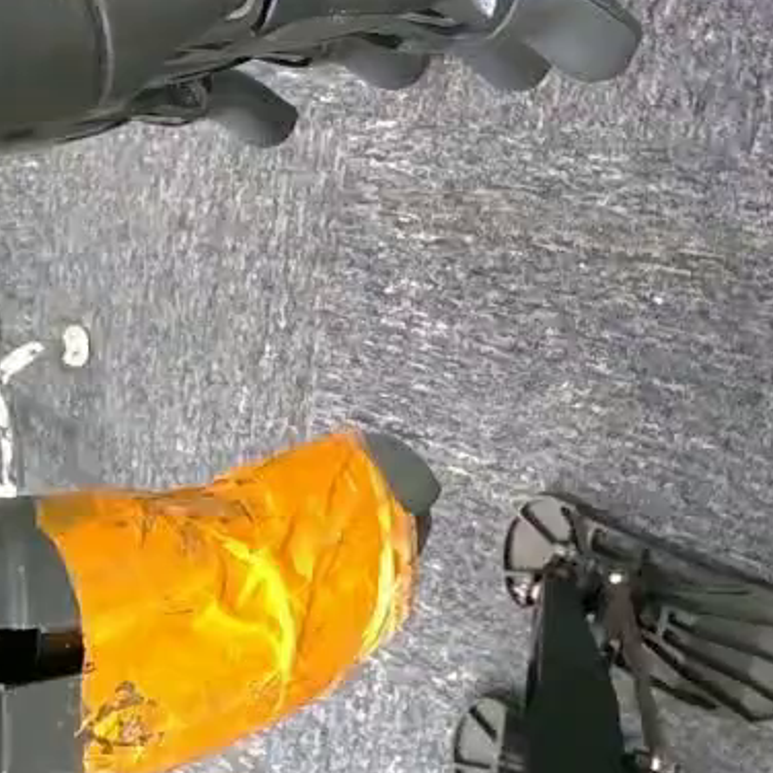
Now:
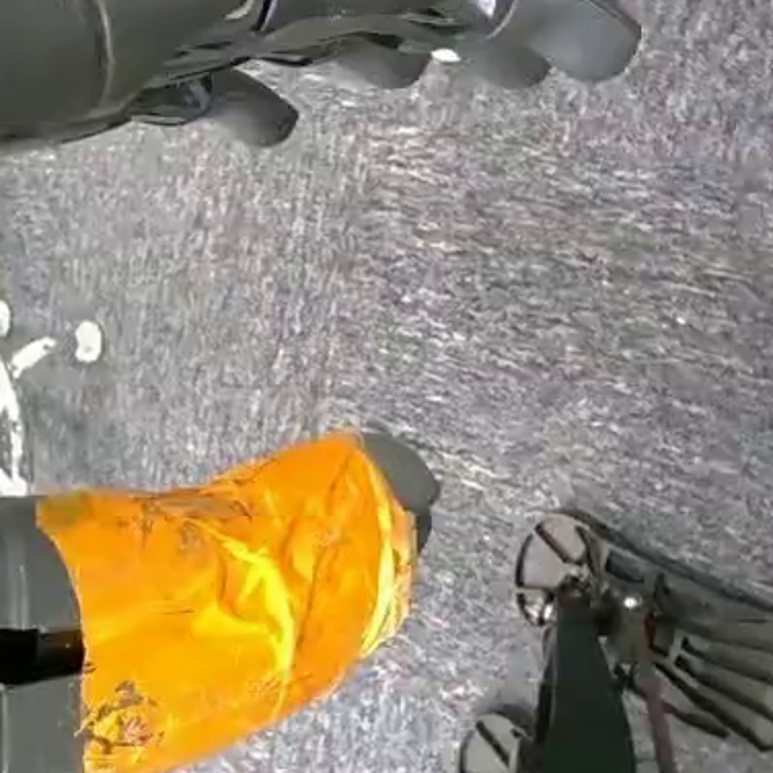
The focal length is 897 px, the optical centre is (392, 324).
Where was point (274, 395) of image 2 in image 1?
[261, 391]
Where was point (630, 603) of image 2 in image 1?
[615, 579]
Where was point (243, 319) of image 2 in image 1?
[229, 317]
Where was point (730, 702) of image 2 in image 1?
[717, 673]
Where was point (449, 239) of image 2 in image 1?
[428, 229]
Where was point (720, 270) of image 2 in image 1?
[695, 249]
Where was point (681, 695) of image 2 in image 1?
[669, 669]
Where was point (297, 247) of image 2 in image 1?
[279, 244]
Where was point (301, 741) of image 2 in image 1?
[297, 735]
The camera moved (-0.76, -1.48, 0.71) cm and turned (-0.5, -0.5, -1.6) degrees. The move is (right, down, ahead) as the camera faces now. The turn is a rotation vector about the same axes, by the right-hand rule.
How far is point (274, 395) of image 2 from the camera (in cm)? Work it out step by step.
In image 1: (261, 391)
Lens distortion: small
Without the rotation = (261, 391) rotated by (0.5, 0.5, 1.6) degrees = (267, 379)
Shift in y = 379 − 395 = -16 px
Pixels from centre = 379 − 324 = 55 px
Depth = (focal length × move down − pixels from centre × move ahead) / shift = (897 × (-1.48) − 55 × 0.71) / (-16) = (-1327.56 − 39.05) / (-16) = -1366.61 / (-16) = 85.4 cm
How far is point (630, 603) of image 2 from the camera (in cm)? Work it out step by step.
In image 1: (615, 579)
Lens distortion: small
Without the rotation = (615, 579) rotated by (0.5, 0.5, 1.6) degrees = (616, 577)
Shift in y = 577 − 603 = -26 px
Pixels from centre = 577 − 324 = 253 px
Depth = (focal length × move down − pixels from centre × move ahead) / shift = (897 × (-1.48) − 253 × 0.71) / (-26) = (-1327.56 − 179.63) / (-26) = -1507.19 / (-26) = 58.0 cm
